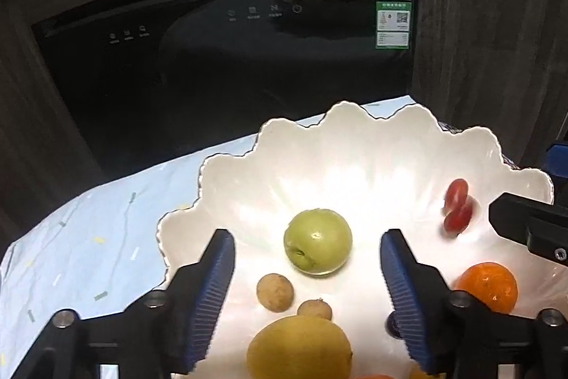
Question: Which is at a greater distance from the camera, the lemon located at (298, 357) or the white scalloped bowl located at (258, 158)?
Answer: the white scalloped bowl

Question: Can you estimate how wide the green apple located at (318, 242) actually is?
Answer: 4.7 cm

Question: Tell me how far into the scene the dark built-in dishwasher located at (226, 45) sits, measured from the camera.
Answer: 41.5 cm

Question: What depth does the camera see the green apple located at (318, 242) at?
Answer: 21.1 cm

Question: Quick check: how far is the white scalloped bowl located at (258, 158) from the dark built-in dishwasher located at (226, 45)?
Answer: 22.2 cm

